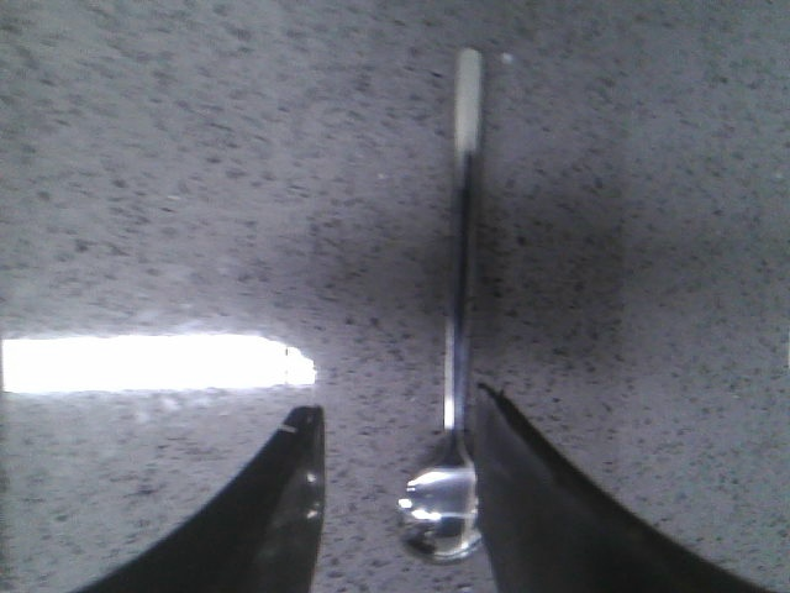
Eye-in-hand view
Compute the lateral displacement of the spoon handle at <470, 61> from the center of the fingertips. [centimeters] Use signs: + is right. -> 2.4
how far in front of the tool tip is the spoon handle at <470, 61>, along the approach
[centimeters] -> 12.6
